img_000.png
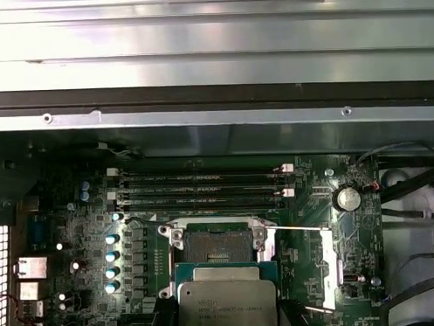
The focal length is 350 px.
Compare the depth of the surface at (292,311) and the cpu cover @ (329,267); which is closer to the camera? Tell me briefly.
Closer: the surface at (292,311)
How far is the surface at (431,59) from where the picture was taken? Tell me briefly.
That's 33.4 centimetres.
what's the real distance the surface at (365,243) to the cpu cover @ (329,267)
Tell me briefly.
My estimate is 6.8 centimetres.
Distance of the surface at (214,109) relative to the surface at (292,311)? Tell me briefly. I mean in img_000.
roughly 9.2 centimetres
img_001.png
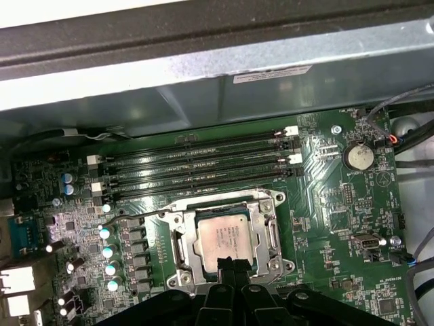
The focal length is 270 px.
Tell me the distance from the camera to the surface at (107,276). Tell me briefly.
It's roughly 21.4 centimetres from the lens.
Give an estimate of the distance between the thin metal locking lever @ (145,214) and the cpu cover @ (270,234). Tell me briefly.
9.8 centimetres
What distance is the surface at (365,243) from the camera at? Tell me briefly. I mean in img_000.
29.8 centimetres, roughly.
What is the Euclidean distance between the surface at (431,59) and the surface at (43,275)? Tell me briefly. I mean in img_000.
About 39.5 centimetres, straight-line.
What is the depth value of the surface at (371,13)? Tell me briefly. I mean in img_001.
6.3 centimetres from the camera.
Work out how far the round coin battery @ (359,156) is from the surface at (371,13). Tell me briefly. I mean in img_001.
Estimated: 16.4 centimetres.
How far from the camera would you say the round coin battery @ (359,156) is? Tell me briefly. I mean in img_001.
The camera is 20.6 centimetres from the round coin battery @ (359,156).
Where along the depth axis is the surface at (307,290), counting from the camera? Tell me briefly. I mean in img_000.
29.2 centimetres from the camera.
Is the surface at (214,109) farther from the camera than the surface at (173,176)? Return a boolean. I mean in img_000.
false
